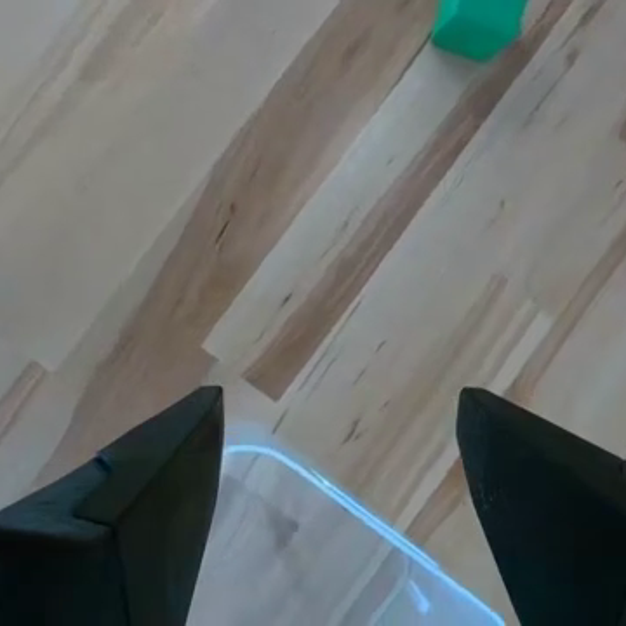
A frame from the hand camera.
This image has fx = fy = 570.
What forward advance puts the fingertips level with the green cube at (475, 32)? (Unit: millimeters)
around 177 mm
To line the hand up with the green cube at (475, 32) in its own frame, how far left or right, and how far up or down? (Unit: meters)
right 0.066 m, up 0.090 m
